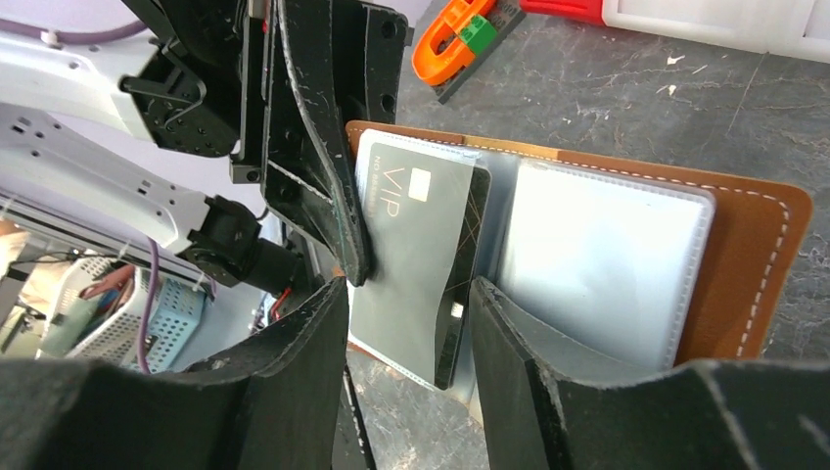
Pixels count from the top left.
Could you estimate how far the leather is from the fingertips of the gripper? Measure in centimetres. Digits only.
Answer: 10.1
